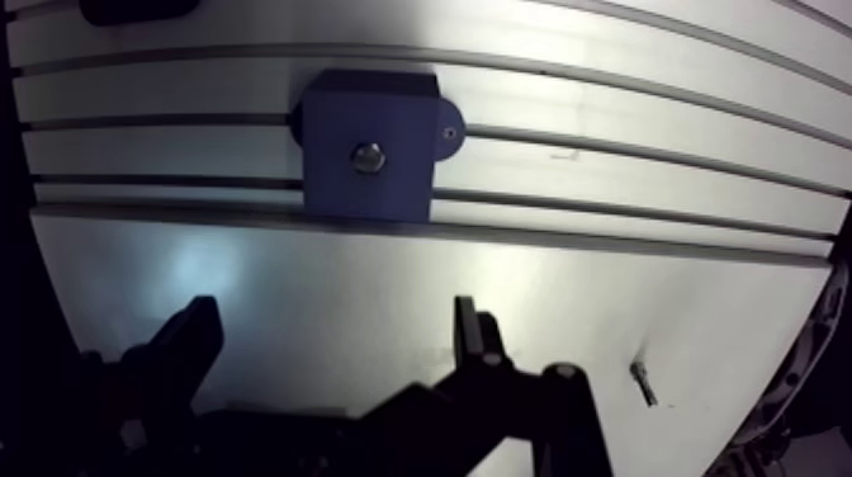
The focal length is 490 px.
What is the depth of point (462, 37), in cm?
29.1
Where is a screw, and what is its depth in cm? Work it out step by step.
Location: (368, 156)
Opposite edges: (351, 158), (384, 158)
Size in the image = 384 - 351 = 33 px
Real size ≈ 1.8 cm
Depth = focal length * real size / size in the image = 490 * 1.8 / 33 = 26.7 cm
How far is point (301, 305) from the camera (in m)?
0.389
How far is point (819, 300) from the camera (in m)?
0.399
